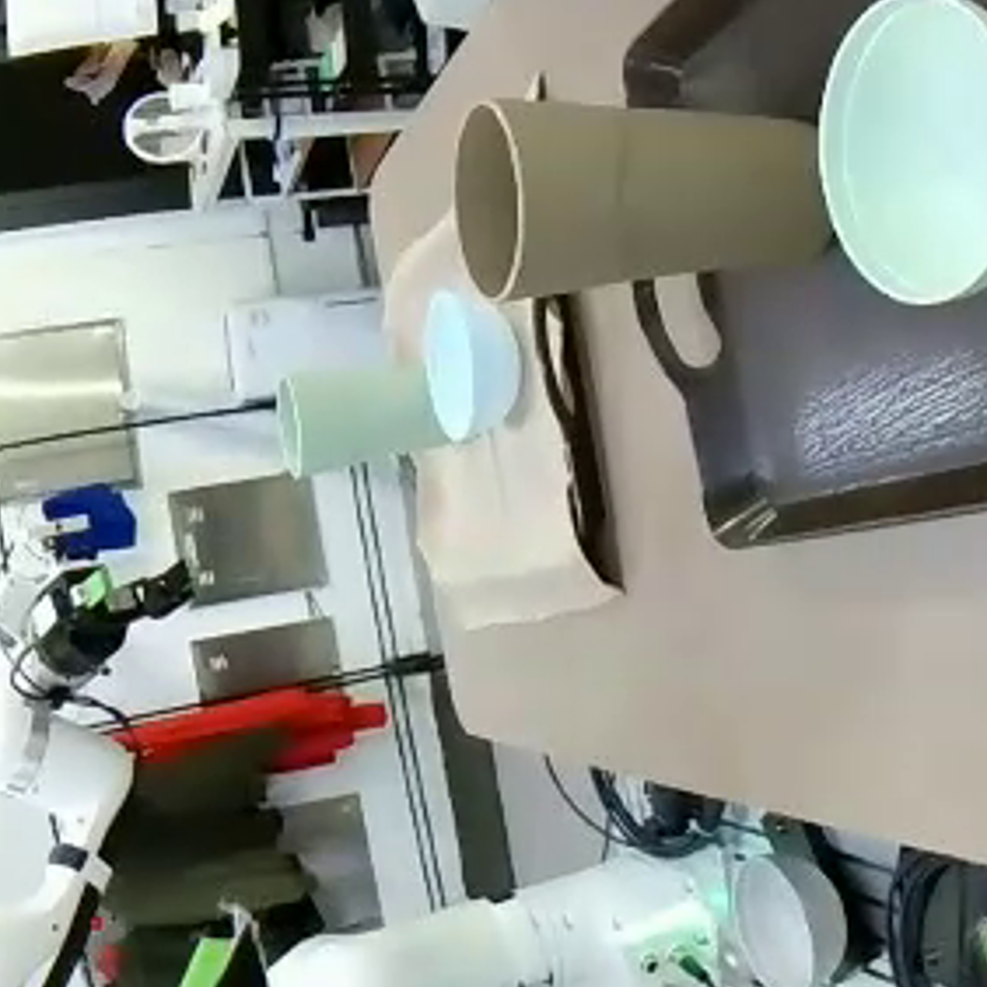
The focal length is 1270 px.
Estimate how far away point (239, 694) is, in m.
4.47
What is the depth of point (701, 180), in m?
0.52
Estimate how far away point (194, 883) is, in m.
4.07
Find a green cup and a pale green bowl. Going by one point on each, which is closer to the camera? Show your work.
Green cup: pixel (344, 418), depth ≈ 101.6 cm
Pale green bowl: pixel (943, 110), depth ≈ 45.4 cm
Comparison: 45.4 < 101.6
Closer to the camera: pale green bowl
